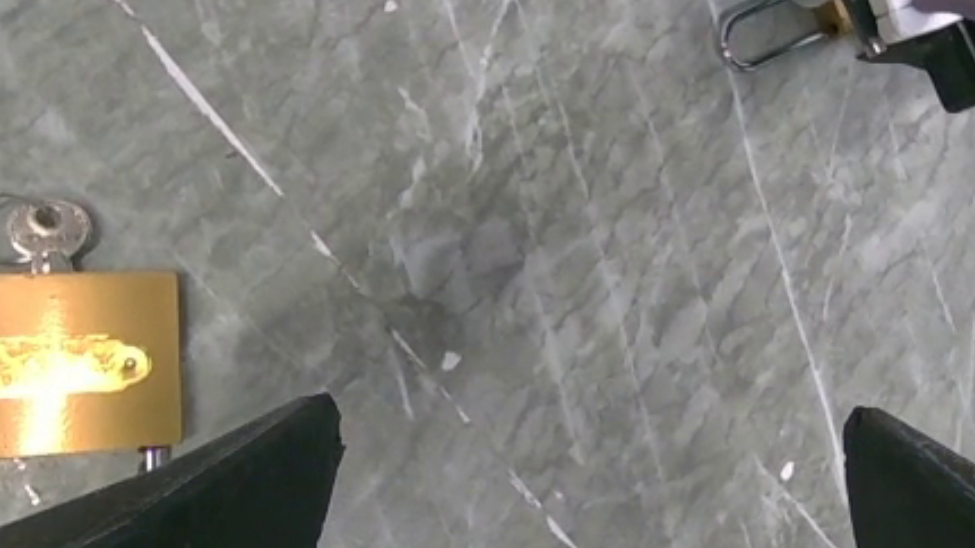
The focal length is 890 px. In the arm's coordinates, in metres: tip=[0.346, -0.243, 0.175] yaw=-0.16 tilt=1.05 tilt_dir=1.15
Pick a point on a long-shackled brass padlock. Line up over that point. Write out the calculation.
Long-shackled brass padlock: pixel (50, 358)
Going straight down, the gripper lands at: (412, 417)
Error right in the picture: about -0.103 m
Error up in the picture: about 0.015 m
Picture right, in the arm's axes = (cos(yaw), sin(yaw)) = (cos(-0.16), sin(-0.16)) = (0.987, -0.159)
Picture up, in the arm's axes = (-sin(yaw), cos(yaw)) = (0.159, 0.987)
Move = error right * picture right + error up * picture up = -0.103 * (0.987, -0.159) + 0.015 * (0.159, 0.987) = (-0.099, 0.031) m
Goal = tip + move = (0.346, -0.243) + (-0.099, 0.031) = (0.247, -0.212) m
Length of the move = sqrt((-0.099)^2 + 0.031^2) = 0.104 m
Lined up before moving (within 0.02 m)? 0.104 >= 0.02, so no
